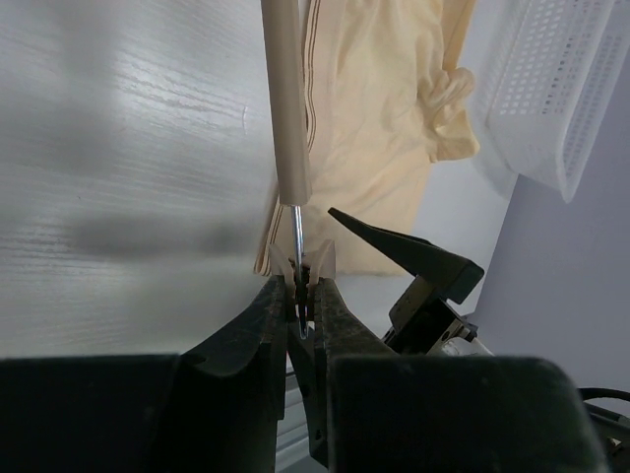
> Which of the spot at <471, 103> and the spot at <403, 71> is the camera farther from?
[A] the spot at <471, 103>
[B] the spot at <403, 71>
[A]
> How far does the spot at <580, 220> lie from the point of view of this shot?
[A] 16.7 centimetres
[B] 71.4 centimetres
[C] 34.5 centimetres
[D] 147.7 centimetres
[B]
> How far from the camera would you say the spot at <117, 443> is?
[A] 1.3 centimetres
[B] 2.0 centimetres
[C] 0.8 centimetres
[D] 3.1 centimetres
[D]
> Does the camera see the spot at <563, 235> from a shorter distance than the spot at <295, 172>?
[A] Yes
[B] No
[B]
> the depth at the spot at <131, 200>?
[A] 9.1 centimetres
[B] 13.2 centimetres
[C] 19.1 centimetres
[D] 27.7 centimetres
[C]
